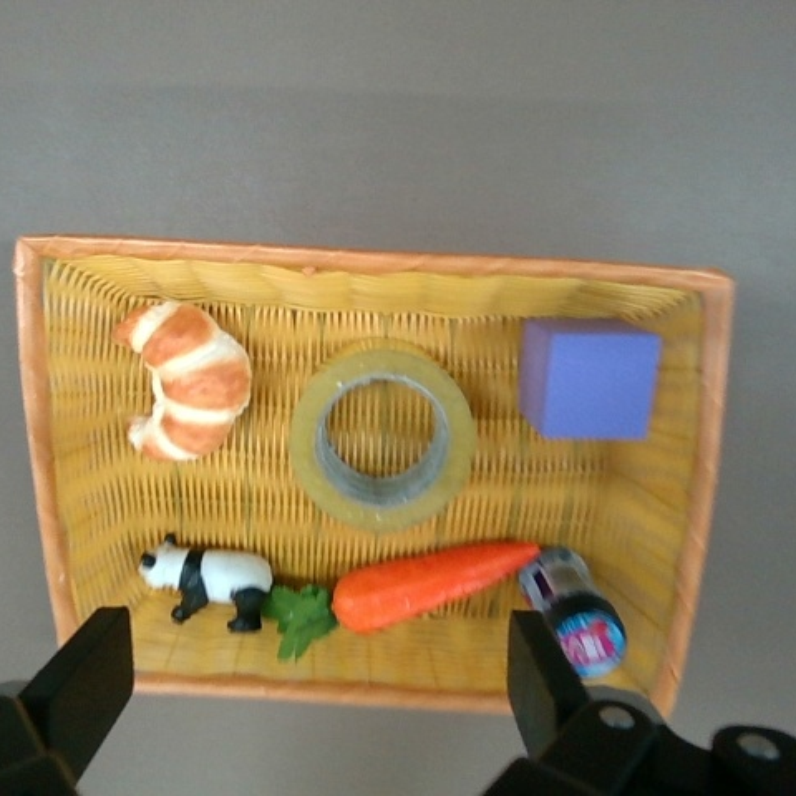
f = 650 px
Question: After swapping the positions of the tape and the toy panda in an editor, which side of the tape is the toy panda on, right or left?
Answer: right

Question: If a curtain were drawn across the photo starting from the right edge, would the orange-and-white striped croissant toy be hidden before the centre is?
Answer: no

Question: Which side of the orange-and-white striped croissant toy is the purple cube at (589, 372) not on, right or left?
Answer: left

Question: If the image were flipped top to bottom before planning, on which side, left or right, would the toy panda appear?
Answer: left

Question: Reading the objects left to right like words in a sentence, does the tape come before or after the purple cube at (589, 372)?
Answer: before

